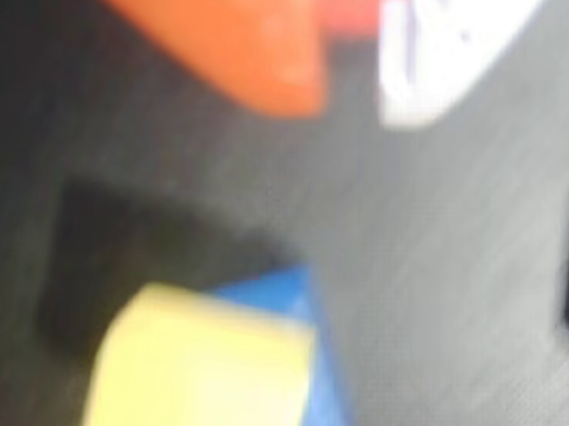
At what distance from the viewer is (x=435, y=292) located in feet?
0.506

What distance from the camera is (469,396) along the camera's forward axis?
15.6 centimetres

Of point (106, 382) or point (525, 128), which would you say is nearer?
point (106, 382)

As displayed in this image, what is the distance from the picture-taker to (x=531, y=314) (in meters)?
0.155

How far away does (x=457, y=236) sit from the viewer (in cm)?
15.4

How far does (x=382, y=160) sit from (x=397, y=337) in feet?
0.090

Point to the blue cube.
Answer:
[323, 422]

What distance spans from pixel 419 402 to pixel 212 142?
2.00 inches

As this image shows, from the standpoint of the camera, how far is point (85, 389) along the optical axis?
0.160m

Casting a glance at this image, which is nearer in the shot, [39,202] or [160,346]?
[160,346]

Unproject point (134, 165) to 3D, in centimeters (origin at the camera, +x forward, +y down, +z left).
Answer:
(15.1, -0.7, 2.2)

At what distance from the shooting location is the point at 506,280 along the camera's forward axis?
155mm

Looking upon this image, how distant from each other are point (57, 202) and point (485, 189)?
0.065m

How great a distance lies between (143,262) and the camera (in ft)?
0.508

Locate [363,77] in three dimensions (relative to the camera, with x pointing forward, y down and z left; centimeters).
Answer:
(15.0, -2.0, -1.2)

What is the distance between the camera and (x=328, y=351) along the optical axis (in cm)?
15.4
